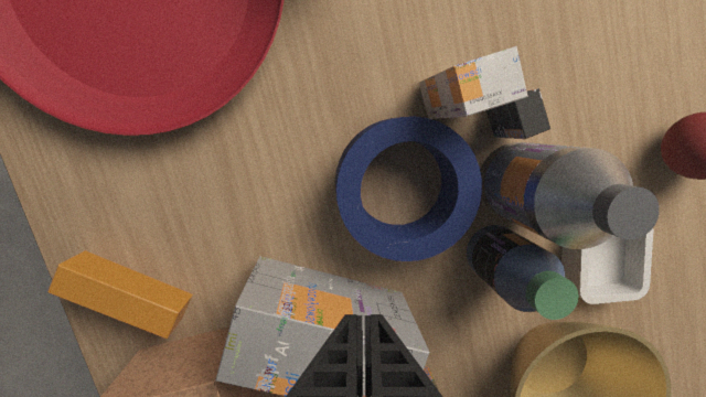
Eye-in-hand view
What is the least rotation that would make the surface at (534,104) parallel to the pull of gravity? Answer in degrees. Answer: Around 90°
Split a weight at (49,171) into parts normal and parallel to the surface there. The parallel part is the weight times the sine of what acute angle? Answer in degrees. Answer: Around 0°
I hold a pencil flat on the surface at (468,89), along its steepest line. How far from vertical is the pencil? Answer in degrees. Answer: Around 90°
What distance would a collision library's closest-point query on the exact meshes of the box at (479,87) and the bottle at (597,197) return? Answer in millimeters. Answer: Around 44 mm
